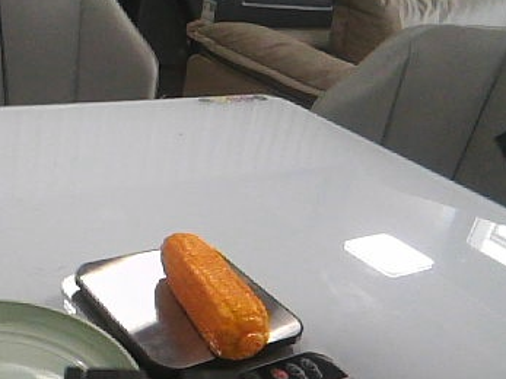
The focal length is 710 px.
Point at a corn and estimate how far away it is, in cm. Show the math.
Pixel: (226, 311)
Edge pixels: (186, 312), (238, 277)
Span in pixels = sqrt((238 - 186)^2 + (312 - 277)^2) = 63 px
Actual span: about 4.5 cm
Depth = focal length * actual span / span in pixels = 710 * 4.5 / 63 = 50.7 cm
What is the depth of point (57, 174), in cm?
79.4
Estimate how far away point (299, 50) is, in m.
1.824
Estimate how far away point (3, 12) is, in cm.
122.4
